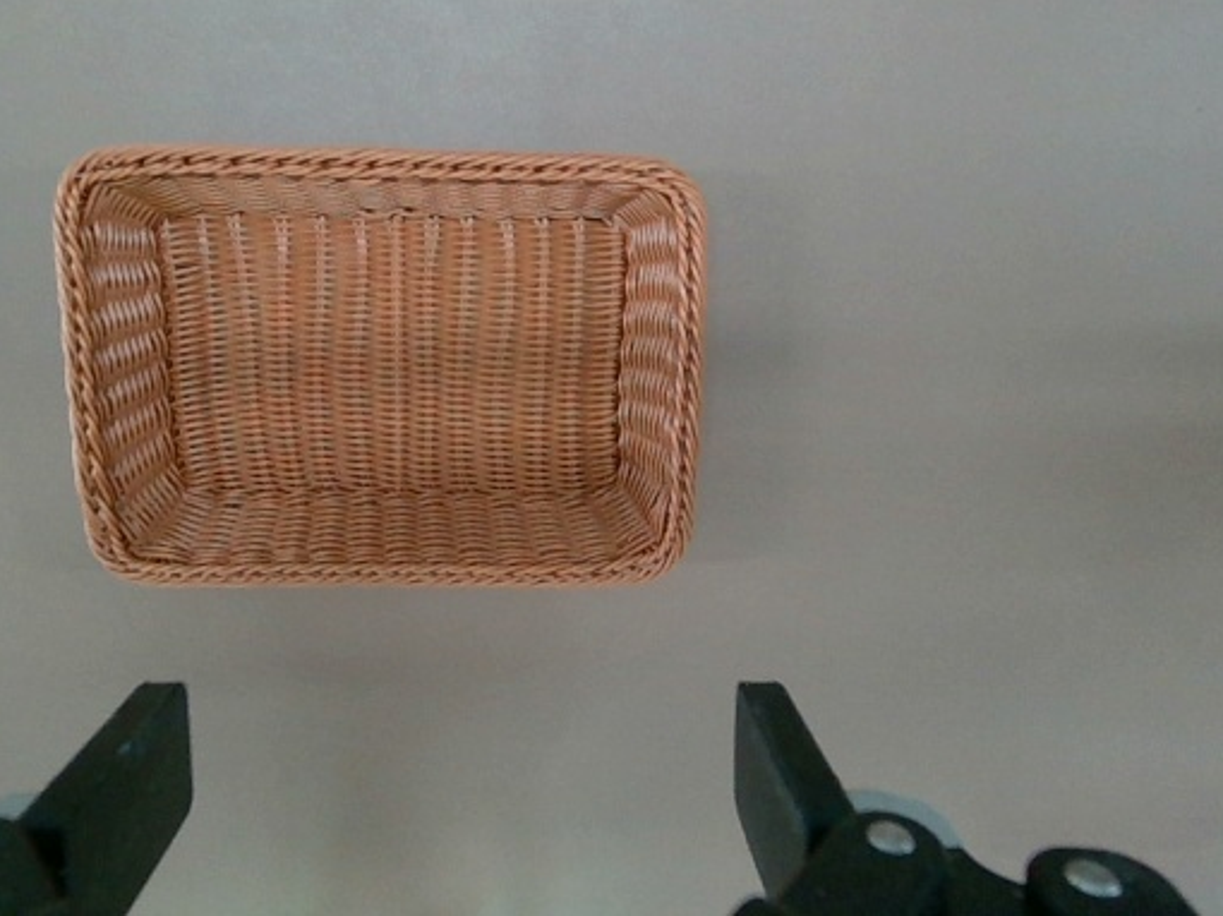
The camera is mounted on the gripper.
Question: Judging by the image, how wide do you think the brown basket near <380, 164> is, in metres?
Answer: 0.240

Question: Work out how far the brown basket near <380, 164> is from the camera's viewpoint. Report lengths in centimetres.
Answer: 48.5

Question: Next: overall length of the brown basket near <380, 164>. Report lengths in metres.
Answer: 0.344

